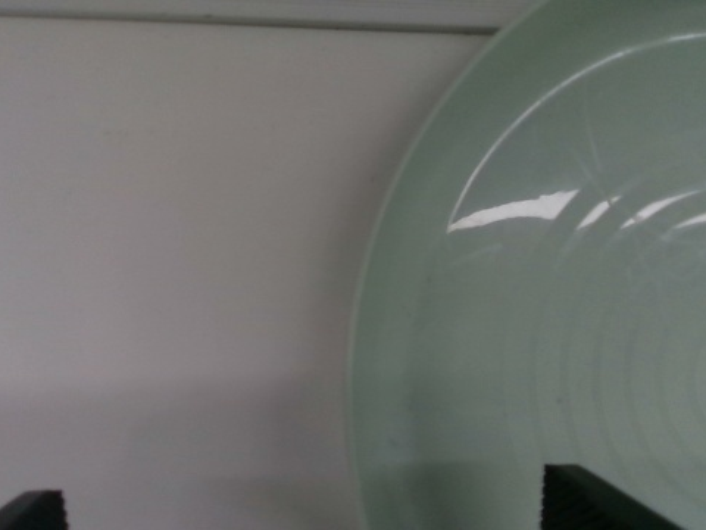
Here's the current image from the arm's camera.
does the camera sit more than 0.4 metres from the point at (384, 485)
nope
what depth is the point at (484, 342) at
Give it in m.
0.168
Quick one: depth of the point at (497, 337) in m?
0.168
